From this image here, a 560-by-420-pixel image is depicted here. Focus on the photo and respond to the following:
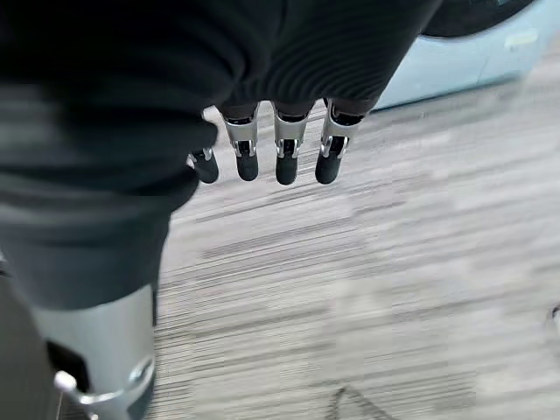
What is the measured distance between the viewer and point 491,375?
0.461 m

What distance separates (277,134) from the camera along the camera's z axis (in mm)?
160

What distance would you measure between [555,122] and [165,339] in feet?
3.590

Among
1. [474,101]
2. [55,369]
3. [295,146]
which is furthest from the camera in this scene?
[474,101]

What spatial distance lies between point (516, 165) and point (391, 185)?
0.279 m

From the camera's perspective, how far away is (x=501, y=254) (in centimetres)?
55.7

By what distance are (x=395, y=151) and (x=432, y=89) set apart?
0.223 m

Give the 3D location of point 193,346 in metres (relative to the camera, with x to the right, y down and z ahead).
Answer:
(-0.165, 0.274, 0.621)

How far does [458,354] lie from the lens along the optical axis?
1.605ft

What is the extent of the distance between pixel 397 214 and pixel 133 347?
69.0 cm

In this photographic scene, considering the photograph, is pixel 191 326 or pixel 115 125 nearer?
pixel 115 125

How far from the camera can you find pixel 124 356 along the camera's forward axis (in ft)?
0.201

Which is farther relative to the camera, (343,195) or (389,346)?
(343,195)

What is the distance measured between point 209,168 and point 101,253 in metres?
0.117

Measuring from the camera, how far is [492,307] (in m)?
0.514

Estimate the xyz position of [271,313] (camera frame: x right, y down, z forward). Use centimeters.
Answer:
(1.0, 19.9, 61.3)

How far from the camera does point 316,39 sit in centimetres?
6.3

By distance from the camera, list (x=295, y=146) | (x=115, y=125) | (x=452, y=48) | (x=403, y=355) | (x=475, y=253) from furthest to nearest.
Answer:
(x=452, y=48) > (x=475, y=253) > (x=403, y=355) > (x=295, y=146) > (x=115, y=125)

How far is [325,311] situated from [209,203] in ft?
1.512

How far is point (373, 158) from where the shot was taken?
76.5 cm

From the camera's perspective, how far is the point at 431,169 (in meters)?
0.701

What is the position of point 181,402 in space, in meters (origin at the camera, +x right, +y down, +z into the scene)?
(-0.176, 0.365, 0.569)

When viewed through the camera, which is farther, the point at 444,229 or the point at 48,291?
the point at 444,229
